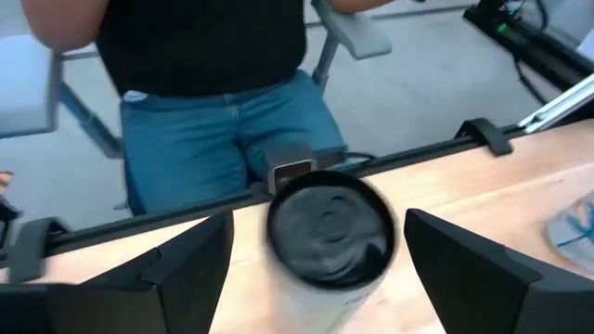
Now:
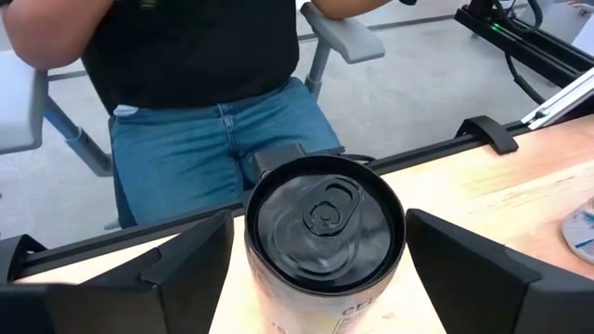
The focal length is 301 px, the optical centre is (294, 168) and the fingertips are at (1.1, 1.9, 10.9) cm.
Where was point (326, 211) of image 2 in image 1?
[332, 220]
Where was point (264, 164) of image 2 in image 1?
[272, 162]
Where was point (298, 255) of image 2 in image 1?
[307, 257]
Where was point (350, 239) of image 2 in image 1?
[352, 243]
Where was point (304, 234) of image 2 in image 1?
[312, 239]
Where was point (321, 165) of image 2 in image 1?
[327, 178]
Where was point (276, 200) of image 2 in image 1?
[286, 210]
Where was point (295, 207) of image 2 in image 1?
[305, 216]
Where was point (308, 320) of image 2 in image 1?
[313, 308]
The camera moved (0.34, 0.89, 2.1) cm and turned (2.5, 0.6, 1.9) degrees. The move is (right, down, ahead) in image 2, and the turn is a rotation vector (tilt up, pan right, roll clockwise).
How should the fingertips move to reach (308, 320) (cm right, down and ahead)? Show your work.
Same point in image 1: (313, 308)
Lens distortion: small
Corrected for the turn = (313, 308) rotated by (-2.5, -0.6, -1.9) degrees = (315, 324)
Shift in x = 315 - 308 = 7 px, too small to triangulate
Depth by eye ≈ 10.3 cm
Right of the camera = (x - centre x) × depth / focal length = (308 - 294) × 10.3 / 301 = 0.5 cm
Down from the camera = (y - centre y) × depth / focal length = (320 - 168) × 10.3 / 301 = 5.2 cm
From the fingertips = (right, down, depth) - fingertips = (0.5, 5.2, 10.3) - (1.1, 1.9, 10.9) = (-0.6, 3.3, -0.6) cm
Between the fingers? no
